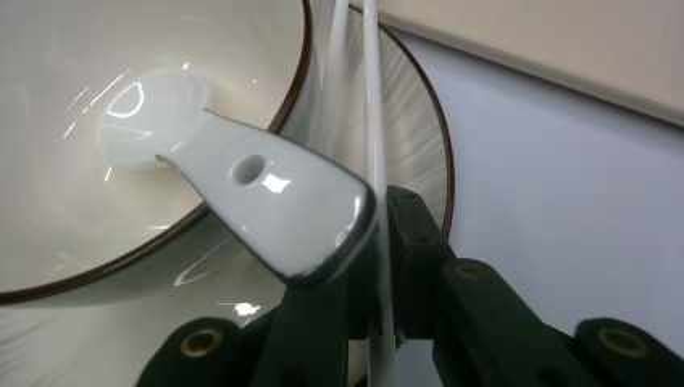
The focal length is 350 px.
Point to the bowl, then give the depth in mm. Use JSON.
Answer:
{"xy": [73, 104], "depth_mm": 124}

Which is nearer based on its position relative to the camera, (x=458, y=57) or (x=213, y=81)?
(x=213, y=81)

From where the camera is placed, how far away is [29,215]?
110 mm

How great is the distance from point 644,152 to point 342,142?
12.1 centimetres

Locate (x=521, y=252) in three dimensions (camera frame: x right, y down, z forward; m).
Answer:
(0.066, 0.022, 0.128)

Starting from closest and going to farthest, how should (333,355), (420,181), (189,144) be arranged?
1. (333,355)
2. (189,144)
3. (420,181)

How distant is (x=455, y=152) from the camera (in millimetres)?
146

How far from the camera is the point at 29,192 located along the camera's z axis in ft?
0.366

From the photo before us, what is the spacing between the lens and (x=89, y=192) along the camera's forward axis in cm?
12.2

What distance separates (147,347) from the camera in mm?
121

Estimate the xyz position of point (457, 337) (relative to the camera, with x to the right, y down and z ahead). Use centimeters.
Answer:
(2.0, 2.5, 6.1)

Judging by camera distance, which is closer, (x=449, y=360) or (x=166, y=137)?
(x=449, y=360)

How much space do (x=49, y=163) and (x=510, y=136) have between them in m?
0.173

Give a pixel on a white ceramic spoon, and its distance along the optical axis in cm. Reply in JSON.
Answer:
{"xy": [242, 186], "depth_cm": 5.5}

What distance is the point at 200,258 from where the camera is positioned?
0.080m

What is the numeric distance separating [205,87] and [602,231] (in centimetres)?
15.6

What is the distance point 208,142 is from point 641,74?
0.180 m

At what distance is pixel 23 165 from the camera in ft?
0.369

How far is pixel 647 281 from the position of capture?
0.396 ft
